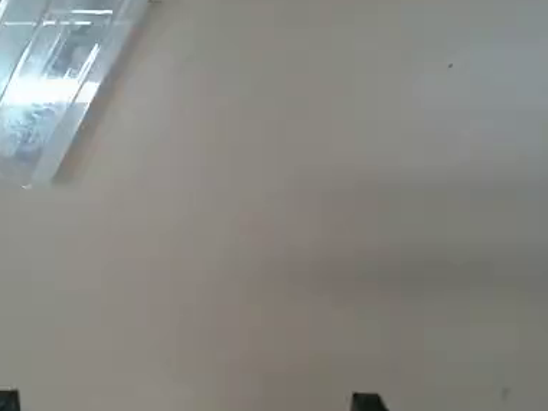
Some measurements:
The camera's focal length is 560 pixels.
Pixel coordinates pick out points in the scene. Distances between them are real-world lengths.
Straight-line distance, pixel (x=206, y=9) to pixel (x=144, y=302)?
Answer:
33.8 cm
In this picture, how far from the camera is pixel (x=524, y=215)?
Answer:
67.1 cm
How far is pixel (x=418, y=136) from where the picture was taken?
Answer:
64.8 cm
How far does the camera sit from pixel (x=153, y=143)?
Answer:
62.2 cm
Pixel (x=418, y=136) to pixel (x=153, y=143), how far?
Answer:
29.8 cm
